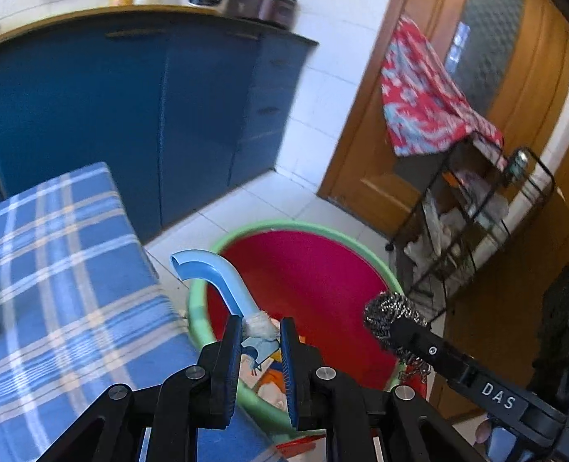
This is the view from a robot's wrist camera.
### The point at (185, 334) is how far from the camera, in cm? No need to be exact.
17

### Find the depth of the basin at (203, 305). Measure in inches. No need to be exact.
8

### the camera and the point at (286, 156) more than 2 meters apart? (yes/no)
No

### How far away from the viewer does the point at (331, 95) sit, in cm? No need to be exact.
109

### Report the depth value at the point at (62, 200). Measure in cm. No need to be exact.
22

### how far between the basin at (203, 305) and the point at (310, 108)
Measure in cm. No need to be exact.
121

